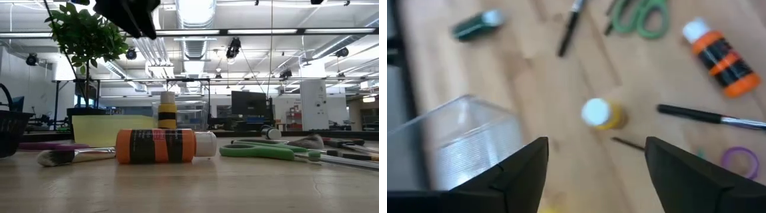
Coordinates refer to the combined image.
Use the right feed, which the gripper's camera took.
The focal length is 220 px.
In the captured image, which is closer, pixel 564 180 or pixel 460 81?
pixel 564 180

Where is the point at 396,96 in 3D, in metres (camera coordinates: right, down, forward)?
(-0.378, -0.020, 0.451)

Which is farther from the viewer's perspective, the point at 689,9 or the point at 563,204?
the point at 563,204

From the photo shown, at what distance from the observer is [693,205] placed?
0.228 ft

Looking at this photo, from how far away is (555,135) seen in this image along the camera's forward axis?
327mm

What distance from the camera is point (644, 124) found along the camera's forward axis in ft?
0.926

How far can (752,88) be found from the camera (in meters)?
0.243

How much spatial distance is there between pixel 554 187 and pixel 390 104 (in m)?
0.409

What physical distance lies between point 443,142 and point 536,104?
0.214 m

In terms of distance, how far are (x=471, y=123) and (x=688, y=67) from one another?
1.187ft

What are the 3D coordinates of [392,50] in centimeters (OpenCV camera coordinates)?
(-40.6, -12.4, 47.3)

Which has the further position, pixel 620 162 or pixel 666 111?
pixel 620 162

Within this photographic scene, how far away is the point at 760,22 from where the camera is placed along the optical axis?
0.248 meters

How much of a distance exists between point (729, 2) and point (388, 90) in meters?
0.636

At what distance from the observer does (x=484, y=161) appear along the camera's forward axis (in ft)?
1.216

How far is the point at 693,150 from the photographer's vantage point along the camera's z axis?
258mm

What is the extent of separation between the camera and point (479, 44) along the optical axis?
0.403 meters

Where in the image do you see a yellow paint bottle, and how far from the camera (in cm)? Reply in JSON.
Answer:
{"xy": [596, 114], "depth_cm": 20.6}
